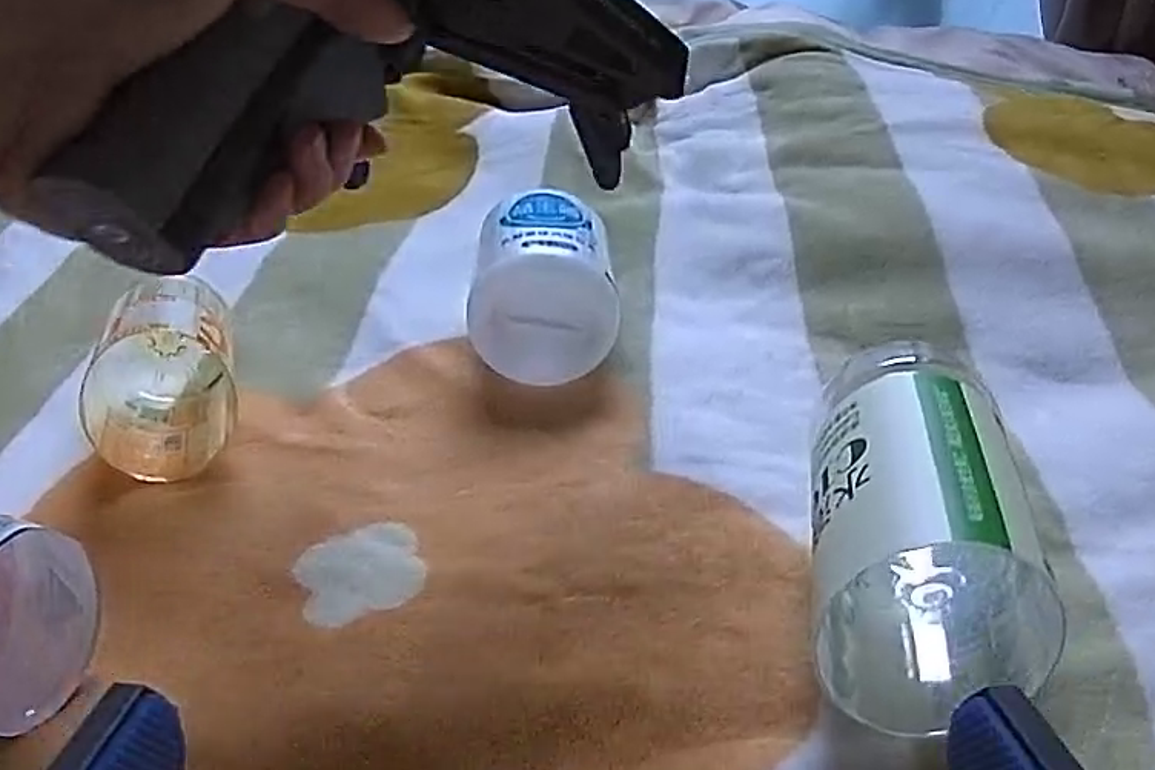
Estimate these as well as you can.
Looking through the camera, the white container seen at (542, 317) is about 34.7 centimetres away.
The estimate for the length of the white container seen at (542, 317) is 7.7 centimetres.
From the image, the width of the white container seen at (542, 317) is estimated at 5.4 centimetres.
